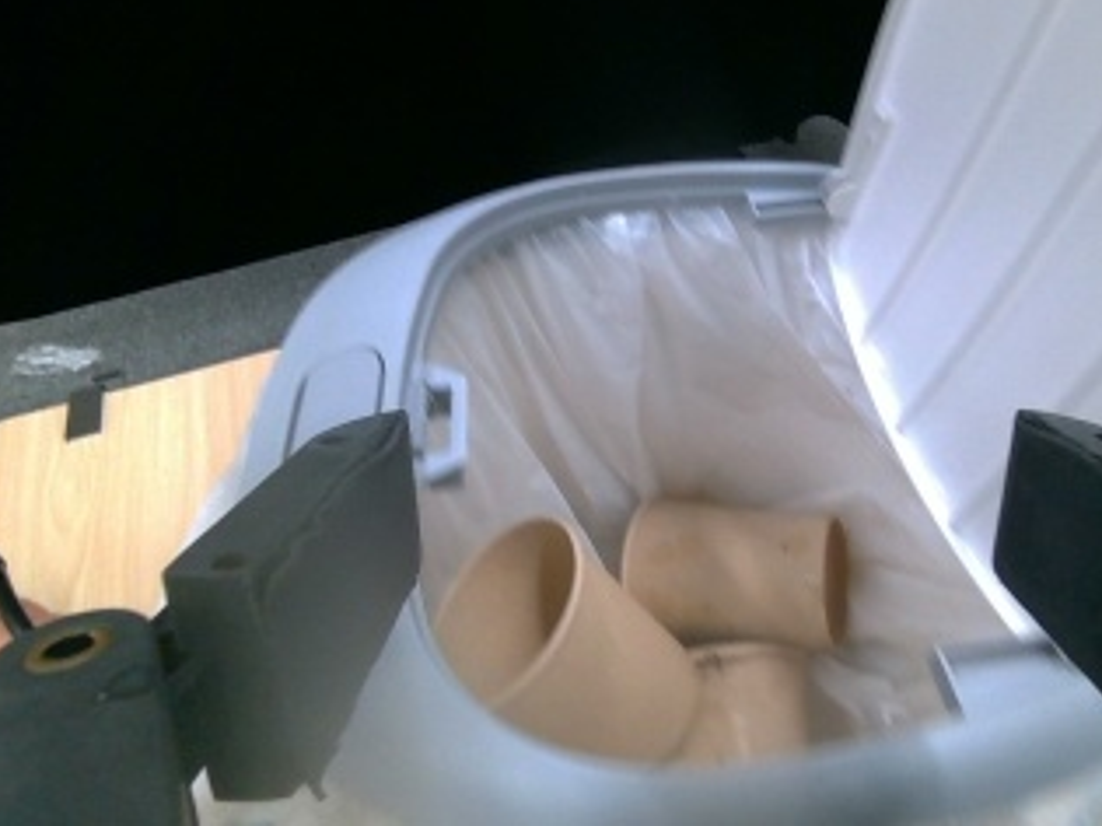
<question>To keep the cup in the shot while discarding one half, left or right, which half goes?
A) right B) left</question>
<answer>B</answer>
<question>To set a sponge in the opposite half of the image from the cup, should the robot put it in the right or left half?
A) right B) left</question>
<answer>B</answer>
